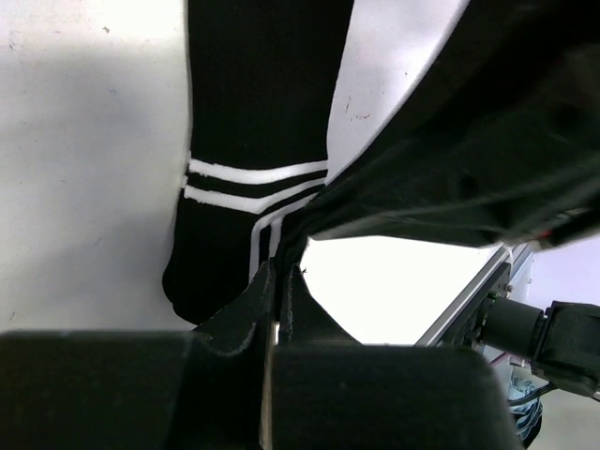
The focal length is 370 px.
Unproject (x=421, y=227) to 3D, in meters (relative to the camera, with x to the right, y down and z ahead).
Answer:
(0.052, 0.000, 0.154)

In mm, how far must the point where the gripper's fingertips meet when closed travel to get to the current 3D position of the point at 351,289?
102

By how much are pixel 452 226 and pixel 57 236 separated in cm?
14.0

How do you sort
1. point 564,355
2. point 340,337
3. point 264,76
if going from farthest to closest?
point 564,355
point 264,76
point 340,337

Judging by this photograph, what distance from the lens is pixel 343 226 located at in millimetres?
147

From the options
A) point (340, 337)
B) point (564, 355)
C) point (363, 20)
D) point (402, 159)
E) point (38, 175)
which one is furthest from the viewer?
point (564, 355)

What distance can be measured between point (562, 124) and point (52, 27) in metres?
0.13

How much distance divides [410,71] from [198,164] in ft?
0.55

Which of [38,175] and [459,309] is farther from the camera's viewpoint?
[459,309]

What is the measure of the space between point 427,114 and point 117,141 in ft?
0.32

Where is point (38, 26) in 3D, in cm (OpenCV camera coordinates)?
(-6.9, -5.4, 9.7)

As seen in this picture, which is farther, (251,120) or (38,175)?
(251,120)

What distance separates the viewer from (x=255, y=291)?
10.8 cm

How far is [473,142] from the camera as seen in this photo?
0.10 meters

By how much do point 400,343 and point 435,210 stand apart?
0.24 metres

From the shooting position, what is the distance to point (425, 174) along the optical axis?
0.12 m

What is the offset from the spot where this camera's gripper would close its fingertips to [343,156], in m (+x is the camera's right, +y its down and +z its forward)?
(0.031, -0.057, 0.055)

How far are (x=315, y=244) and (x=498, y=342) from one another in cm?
34.0

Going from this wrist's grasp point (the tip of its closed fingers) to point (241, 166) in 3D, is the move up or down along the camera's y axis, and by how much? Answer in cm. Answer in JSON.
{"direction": "up", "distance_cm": 4.3}

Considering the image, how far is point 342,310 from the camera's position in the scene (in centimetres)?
23.9

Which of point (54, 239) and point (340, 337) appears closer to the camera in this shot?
point (340, 337)

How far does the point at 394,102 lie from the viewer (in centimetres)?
23.1

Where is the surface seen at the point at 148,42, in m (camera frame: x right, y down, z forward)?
(-0.049, -0.060, 0.118)

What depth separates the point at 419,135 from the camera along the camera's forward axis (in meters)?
0.12

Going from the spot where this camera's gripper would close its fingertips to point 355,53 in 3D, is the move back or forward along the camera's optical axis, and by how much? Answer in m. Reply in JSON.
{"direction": "forward", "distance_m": 0.044}

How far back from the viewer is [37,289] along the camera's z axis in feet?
0.36

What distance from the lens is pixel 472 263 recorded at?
0.42 m
